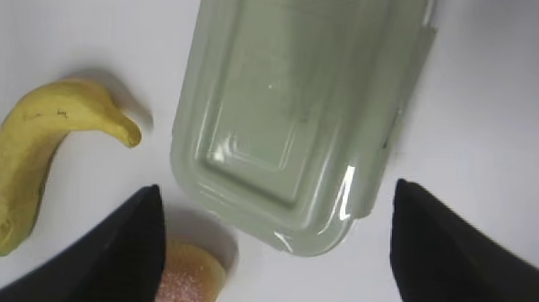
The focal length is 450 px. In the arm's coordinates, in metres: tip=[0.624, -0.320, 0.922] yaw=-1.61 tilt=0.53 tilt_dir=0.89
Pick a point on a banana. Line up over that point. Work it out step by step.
Banana: at (70, 105)
Spot straight below the gripper: (344, 164)
Offset right in the image ≈ -0.190 m
Offset up in the image ≈ 0.016 m
Image right, in the arm's axes = (cos(yaw), sin(yaw)) = (cos(-1.61), sin(-1.61)) = (-0.039, -0.999)
Image up, in the arm's axes = (-sin(yaw), cos(yaw)) = (0.999, -0.039)
Move = offset right × image right + offset up × image up = -0.190 × (-0.039, -0.999) + 0.016 × (0.999, -0.039) = (0.023, 0.189) m
Target = tip + move = (0.624, -0.320) + (0.023, 0.189) = (0.647, -0.131) m
Distance to move = √(0.023² + 0.189²) = 0.190 m
Lined up before moving (within 0.02 m)? 0.190 ≥ 0.02, so no
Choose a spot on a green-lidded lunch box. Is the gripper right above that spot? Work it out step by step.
Green-lidded lunch box: at (313, 36)
Spot straight below the gripper: (344, 164)
Offset right in the image ≈ -0.013 m
Offset up in the image ≈ 0.053 m
Image right, in the arm's axes = (cos(yaw), sin(yaw)) = (cos(-1.61), sin(-1.61)) = (-0.039, -0.999)
Image up, in the arm's axes = (-sin(yaw), cos(yaw)) = (0.999, -0.039)
Move = offset right × image right + offset up × image up = -0.013 × (-0.039, -0.999) + 0.053 × (0.999, -0.039) = (0.053, 0.011) m
Target = tip + move = (0.624, -0.320) + (0.053, 0.011) = (0.677, -0.309) m
Distance to move = √(0.053² + 0.011²) = 0.054 m
Lined up (within 0.02 m)? 0.054 ≥ 0.02, so no
